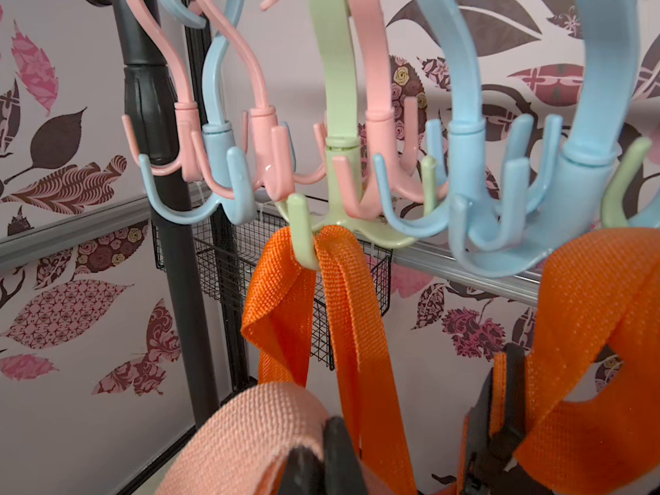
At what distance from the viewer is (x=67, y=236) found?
1.625ft

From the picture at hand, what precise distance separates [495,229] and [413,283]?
0.41 m

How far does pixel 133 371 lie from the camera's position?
658 mm

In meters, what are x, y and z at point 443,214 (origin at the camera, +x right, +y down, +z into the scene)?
(0.046, -0.013, 0.152)

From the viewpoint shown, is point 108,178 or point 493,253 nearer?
point 493,253

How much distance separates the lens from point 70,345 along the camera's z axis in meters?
0.56

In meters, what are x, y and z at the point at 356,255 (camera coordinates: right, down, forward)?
(0.011, 0.003, 0.155)

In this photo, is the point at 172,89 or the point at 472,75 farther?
the point at 172,89

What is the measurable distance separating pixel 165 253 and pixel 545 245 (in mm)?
217

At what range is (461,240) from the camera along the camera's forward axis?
14.5 cm

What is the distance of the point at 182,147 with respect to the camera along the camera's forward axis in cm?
20.9

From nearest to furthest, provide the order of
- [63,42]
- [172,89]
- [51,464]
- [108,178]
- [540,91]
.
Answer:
[172,89] < [540,91] < [63,42] < [108,178] < [51,464]

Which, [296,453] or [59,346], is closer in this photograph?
[296,453]

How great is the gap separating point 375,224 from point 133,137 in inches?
5.96

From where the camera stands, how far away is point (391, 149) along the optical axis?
0.513ft

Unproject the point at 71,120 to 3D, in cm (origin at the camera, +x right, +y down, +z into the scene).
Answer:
(-34.6, -15.9, 47.8)

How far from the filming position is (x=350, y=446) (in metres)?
0.09

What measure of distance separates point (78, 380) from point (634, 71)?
0.72 metres

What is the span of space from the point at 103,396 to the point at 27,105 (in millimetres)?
438

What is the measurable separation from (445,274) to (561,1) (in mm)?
299

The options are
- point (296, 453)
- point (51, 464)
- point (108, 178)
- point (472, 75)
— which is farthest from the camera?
point (51, 464)

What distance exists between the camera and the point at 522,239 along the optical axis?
14.5 cm

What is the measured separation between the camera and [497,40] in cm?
38.3
